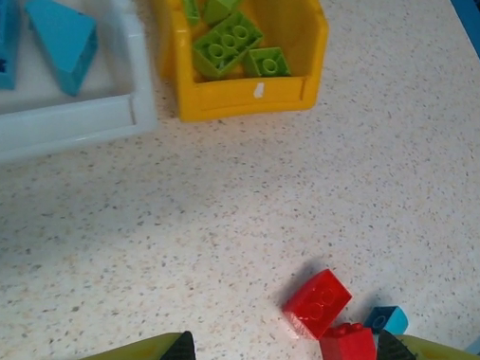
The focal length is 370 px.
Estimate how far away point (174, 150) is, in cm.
29.4
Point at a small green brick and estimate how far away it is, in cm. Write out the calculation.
Location: (266, 62)
Edges: (243, 62), (286, 62)
Size in the image = 286 - 243 = 43 px
True size ≈ 3.8 cm
Distance = focal length × true size / size in the image = 370 × 3.8 / 43 = 32.7 cm
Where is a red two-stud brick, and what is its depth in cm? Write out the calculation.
Location: (318, 302)
Edges: (295, 327), (340, 282)
Size in the image = √((340 - 295)² + (327 - 282)²) = 64 px
True size ≈ 5.1 cm
Distance = focal length × true size / size in the image = 370 × 5.1 / 64 = 29.5 cm
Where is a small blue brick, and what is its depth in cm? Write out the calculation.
Location: (383, 317)
Edges: (365, 320), (407, 320)
Size in the image = 407 - 365 = 42 px
True size ≈ 3.5 cm
Distance = focal length × true size / size in the image = 370 × 3.5 / 42 = 30.8 cm
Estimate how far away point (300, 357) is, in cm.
29.5
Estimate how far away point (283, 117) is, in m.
0.344
